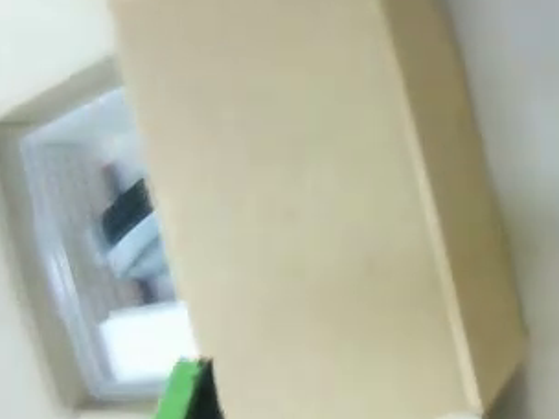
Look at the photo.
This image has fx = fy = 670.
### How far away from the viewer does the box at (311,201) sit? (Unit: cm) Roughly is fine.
~32 centimetres

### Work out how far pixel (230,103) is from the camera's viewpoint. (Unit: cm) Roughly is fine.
~32 centimetres

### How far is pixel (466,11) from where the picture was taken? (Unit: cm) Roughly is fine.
~38 centimetres

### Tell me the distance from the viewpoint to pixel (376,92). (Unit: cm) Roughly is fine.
~30 centimetres

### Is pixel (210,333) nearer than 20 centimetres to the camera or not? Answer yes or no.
no

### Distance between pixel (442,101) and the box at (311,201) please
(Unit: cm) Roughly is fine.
~9 centimetres

